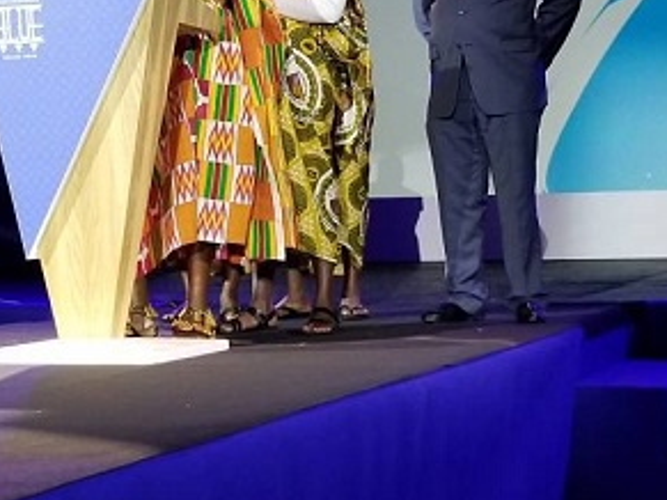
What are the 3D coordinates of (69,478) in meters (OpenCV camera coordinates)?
(-0.34, 0.30, 2.47)

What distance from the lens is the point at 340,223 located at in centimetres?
626

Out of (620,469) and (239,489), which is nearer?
(239,489)

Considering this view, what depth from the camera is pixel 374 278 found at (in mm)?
8843

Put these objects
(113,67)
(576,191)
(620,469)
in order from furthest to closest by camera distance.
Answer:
(576,191) → (620,469) → (113,67)

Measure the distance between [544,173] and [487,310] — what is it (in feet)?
11.8

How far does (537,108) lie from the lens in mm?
5521

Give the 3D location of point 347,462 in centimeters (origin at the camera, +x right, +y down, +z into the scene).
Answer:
(2, 37, 327)

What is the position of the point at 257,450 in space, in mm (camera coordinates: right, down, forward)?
(-117, 309, 2909)

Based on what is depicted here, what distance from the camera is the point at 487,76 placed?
5.50 meters

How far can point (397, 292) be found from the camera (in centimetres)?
774

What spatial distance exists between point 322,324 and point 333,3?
990mm

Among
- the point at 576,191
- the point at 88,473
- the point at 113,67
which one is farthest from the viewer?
the point at 576,191

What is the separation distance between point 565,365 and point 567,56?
470 centimetres

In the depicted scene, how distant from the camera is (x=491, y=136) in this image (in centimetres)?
554

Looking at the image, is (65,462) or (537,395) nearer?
(65,462)

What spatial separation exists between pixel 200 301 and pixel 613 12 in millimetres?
4926

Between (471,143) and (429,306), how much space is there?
114cm

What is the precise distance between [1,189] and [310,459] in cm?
803

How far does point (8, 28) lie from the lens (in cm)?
434

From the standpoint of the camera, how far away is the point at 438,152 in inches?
223

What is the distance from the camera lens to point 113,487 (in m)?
2.46

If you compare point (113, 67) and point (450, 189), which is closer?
point (113, 67)
